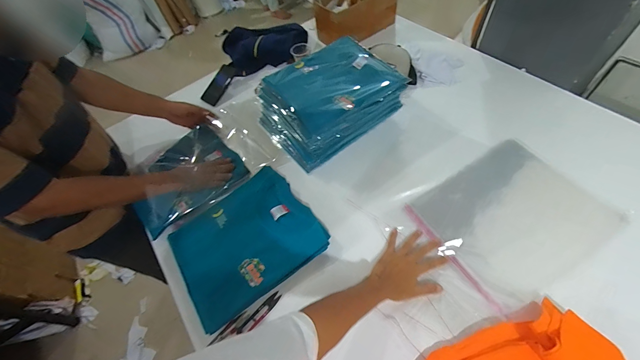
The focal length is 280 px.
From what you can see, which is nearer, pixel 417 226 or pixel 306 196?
pixel 417 226

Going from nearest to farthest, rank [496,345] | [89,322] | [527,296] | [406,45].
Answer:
[496,345] → [527,296] → [406,45] → [89,322]

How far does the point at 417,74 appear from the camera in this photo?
0.954m

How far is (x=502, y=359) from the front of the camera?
502 millimetres

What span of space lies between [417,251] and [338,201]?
0.233 metres

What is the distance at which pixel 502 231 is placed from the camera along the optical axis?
2.153 feet

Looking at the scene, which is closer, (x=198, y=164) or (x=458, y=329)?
(x=458, y=329)

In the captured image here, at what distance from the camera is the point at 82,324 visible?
5.015ft

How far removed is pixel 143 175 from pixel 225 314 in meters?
0.428

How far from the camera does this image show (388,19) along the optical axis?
3.707 ft

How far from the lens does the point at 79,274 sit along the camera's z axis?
1.687 meters

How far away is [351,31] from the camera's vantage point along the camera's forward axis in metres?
1.072

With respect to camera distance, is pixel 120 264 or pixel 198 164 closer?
pixel 198 164

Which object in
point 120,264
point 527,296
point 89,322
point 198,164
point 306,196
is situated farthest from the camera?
point 89,322

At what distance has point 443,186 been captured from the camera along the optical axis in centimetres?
75.0

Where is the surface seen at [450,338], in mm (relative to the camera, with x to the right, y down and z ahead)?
(258, 313, 554)

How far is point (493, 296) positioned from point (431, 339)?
0.523 feet

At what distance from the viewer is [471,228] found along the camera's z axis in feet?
2.191

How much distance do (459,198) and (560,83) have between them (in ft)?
1.698

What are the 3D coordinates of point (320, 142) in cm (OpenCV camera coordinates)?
(0.0, -9.7, 72.8)

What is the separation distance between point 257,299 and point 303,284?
4.26 inches

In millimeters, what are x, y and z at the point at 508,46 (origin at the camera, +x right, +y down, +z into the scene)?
(600, -426, 889)

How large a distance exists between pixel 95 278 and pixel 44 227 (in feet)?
4.272
